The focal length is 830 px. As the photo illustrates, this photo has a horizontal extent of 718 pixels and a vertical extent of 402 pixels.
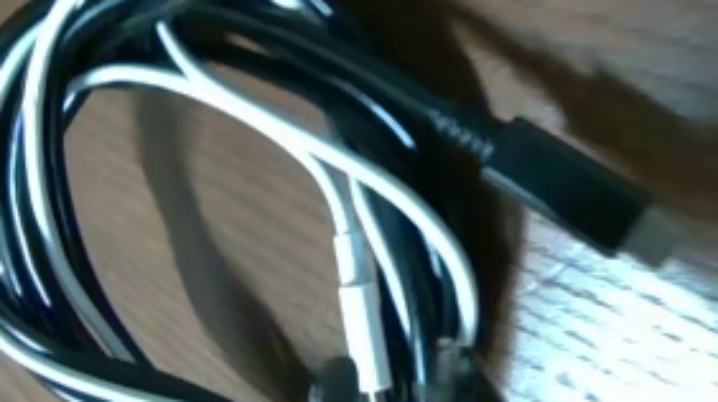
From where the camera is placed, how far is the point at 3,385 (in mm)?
261

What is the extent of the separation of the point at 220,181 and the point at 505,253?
0.07 m

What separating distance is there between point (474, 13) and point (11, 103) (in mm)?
89

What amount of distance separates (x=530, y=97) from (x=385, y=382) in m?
0.05

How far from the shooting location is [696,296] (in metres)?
0.12

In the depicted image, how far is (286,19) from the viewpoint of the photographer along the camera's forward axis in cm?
13.0

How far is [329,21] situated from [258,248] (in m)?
0.06

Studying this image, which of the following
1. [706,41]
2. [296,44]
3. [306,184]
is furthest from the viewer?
[306,184]

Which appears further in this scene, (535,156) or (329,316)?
(329,316)

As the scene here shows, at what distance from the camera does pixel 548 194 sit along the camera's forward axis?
0.11 metres

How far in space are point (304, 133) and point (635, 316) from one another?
0.186 feet

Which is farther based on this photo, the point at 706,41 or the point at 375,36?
the point at 375,36

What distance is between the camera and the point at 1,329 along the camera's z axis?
0.17 m

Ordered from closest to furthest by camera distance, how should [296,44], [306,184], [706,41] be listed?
[706,41]
[296,44]
[306,184]

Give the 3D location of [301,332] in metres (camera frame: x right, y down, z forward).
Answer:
(-0.011, 0.026, 0.169)

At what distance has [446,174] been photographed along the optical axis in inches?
5.42

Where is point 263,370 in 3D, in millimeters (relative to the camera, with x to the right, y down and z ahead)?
(-20, 36, 179)

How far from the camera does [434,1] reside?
0.13 m

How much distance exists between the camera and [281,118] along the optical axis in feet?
0.43

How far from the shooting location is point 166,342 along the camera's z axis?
0.659 feet

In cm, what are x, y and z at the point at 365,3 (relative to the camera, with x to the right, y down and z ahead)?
(0.1, -3.5, 14.4)

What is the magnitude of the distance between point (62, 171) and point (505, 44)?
0.298 ft

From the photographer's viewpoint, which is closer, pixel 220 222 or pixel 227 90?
pixel 227 90
